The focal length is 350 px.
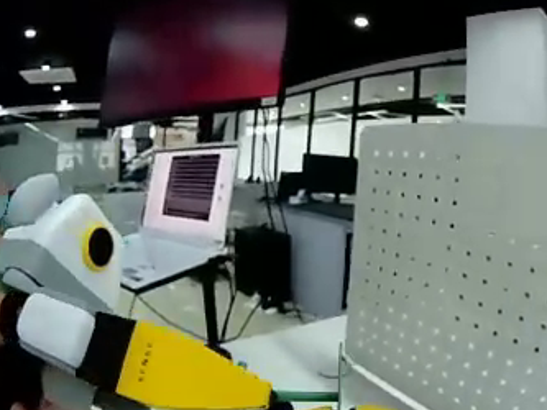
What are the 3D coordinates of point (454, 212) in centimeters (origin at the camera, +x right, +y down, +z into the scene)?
(19.5, 0.5, 34.2)

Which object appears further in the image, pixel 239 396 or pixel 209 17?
pixel 209 17

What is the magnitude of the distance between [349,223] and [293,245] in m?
0.612

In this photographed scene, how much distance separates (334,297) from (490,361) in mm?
2072

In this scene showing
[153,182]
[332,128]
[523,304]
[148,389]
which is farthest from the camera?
[332,128]

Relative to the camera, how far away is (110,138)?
5.693 m

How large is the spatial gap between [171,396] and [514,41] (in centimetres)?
296.5

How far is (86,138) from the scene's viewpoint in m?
5.491

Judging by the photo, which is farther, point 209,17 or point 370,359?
point 209,17

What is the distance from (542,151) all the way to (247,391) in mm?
316

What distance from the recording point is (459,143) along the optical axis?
13.17 inches

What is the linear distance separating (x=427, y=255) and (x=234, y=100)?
45.0 centimetres

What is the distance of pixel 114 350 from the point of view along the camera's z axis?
0.327ft

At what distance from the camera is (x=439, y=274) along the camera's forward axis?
0.358 m

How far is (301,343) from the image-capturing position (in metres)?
0.581

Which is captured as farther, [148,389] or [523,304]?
[523,304]

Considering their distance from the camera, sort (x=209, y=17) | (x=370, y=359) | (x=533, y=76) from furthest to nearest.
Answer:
(x=533, y=76) > (x=209, y=17) > (x=370, y=359)

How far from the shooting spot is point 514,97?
6.696ft

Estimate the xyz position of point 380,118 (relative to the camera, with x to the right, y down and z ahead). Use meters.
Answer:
(1.345, -1.151, 4.284)

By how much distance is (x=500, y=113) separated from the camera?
85.09 inches

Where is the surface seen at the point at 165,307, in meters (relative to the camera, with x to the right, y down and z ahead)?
(-0.875, 0.769, 2.556)

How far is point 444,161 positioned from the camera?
1.157 ft

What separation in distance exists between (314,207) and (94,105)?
194.55 inches
